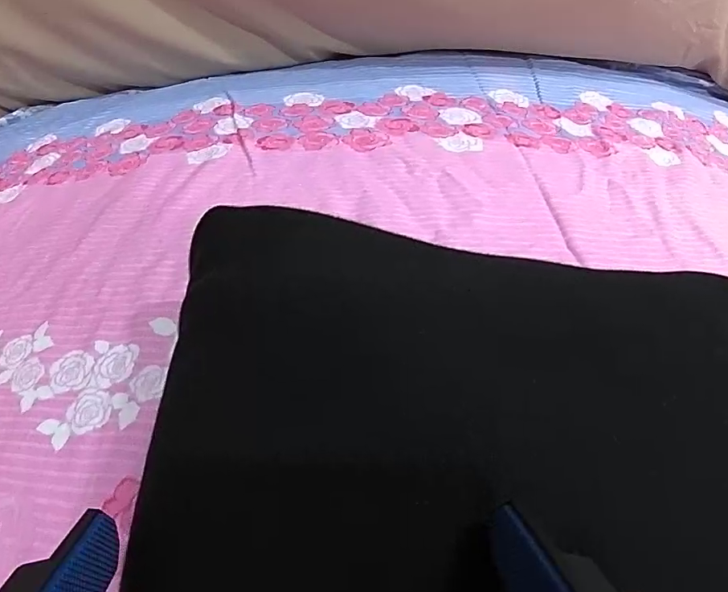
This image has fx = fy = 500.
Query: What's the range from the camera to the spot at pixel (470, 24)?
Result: ~0.439 metres
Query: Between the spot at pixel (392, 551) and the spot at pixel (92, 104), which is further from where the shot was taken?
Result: the spot at pixel (92, 104)
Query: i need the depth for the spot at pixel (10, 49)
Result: ~0.415 metres
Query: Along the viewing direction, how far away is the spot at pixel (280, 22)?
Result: ~0.444 metres
